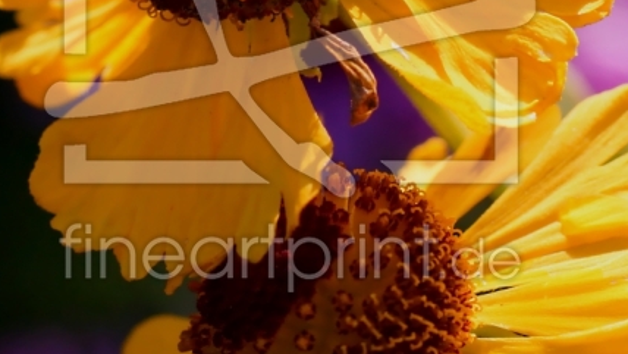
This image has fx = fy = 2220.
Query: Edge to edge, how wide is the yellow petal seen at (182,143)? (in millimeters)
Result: 17 mm
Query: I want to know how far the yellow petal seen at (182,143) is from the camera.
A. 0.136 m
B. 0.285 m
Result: A
